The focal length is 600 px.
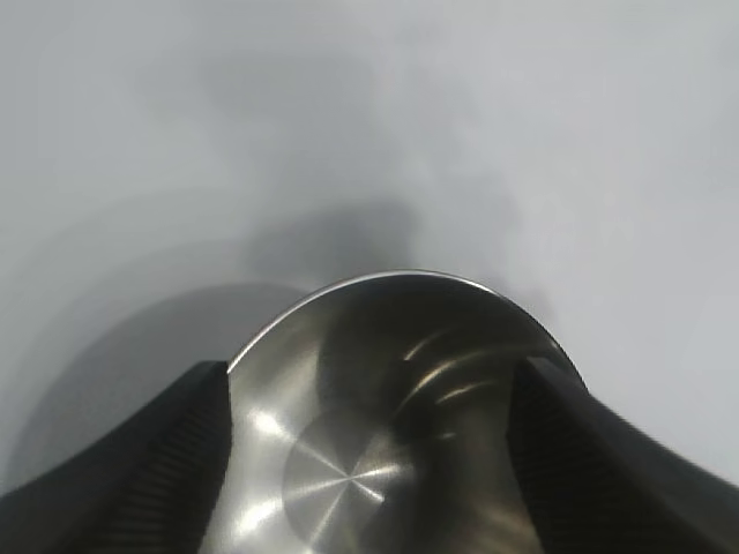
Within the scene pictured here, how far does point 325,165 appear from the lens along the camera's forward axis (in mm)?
367

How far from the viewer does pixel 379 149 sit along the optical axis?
378mm

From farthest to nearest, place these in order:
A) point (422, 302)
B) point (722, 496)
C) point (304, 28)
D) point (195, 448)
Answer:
point (304, 28), point (422, 302), point (195, 448), point (722, 496)

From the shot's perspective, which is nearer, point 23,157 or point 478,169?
point 23,157

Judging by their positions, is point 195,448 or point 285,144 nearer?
point 195,448

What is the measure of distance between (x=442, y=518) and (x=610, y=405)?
160mm

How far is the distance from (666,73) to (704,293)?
170 millimetres

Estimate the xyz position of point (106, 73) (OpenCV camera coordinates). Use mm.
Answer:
(-150, -103, 329)

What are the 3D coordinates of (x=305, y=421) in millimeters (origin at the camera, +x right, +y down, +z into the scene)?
(-37, 83, 303)

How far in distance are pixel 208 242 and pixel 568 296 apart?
0.238m

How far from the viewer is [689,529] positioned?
0.208 ft

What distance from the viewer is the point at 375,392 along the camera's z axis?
31.6cm

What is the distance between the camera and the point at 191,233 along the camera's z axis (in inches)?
13.15

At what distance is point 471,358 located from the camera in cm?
30.9

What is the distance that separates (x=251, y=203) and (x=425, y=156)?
0.117 m

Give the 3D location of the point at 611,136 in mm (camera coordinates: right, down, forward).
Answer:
(170, -89, 431)

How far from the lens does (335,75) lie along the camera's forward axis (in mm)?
380

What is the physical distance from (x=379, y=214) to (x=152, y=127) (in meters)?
0.140

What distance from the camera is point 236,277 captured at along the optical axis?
0.339 metres

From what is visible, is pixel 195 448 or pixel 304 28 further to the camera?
pixel 304 28

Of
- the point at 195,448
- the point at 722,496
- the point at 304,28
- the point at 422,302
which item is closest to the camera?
the point at 722,496

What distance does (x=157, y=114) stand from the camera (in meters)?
0.337

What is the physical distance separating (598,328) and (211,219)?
26.6cm
